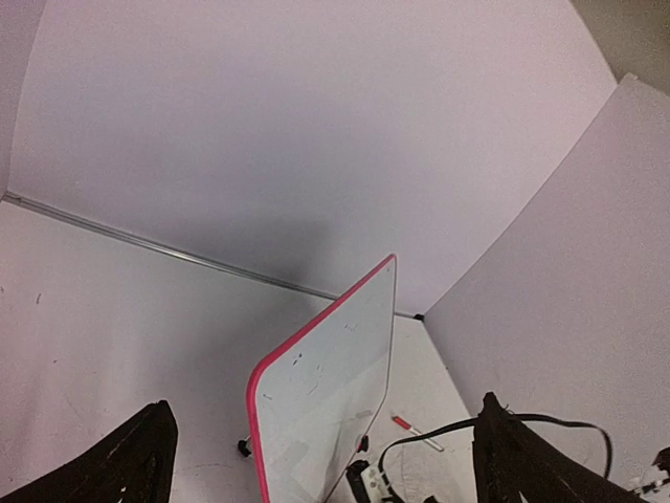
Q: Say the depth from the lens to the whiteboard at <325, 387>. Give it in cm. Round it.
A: Maybe 36 cm.
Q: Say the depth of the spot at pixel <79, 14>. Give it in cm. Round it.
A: Maybe 38 cm.
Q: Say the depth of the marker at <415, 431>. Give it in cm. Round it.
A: Maybe 66 cm.
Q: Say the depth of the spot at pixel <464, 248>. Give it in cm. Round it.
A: Maybe 94 cm.
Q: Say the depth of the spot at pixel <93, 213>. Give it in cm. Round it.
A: Maybe 60 cm.
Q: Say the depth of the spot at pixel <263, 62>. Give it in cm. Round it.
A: Maybe 52 cm.
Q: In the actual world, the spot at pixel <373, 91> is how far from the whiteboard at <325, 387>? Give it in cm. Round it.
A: Close to 50 cm.
